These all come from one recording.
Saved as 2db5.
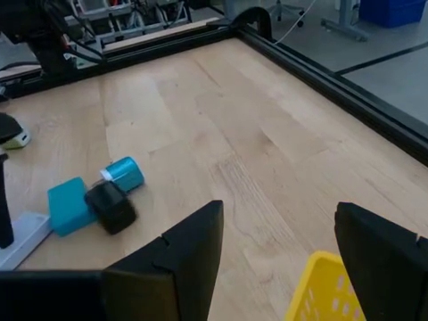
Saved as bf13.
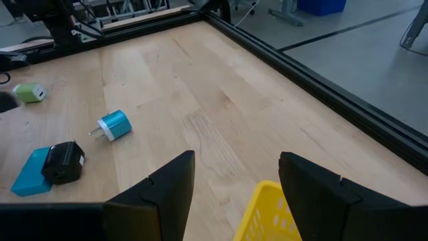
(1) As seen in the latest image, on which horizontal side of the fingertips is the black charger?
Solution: left
